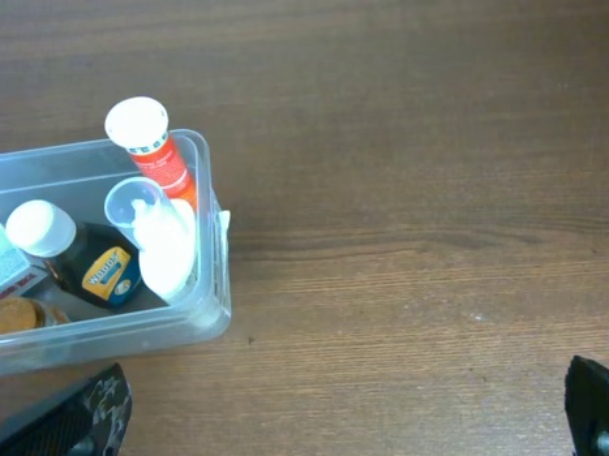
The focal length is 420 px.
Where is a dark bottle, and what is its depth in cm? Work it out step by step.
Location: (86, 252)
Edge pixels: (7, 220), (139, 283)
Span in the image = √((139 − 7)² + (283 − 220)²) = 146 px
Real span ≈ 9.9 cm
Distance = focal length × real span / span in the image = 420 × 9.9 / 146 = 28.5 cm
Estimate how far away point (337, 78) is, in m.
0.448
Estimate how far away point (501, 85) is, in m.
0.437
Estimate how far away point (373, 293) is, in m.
0.340
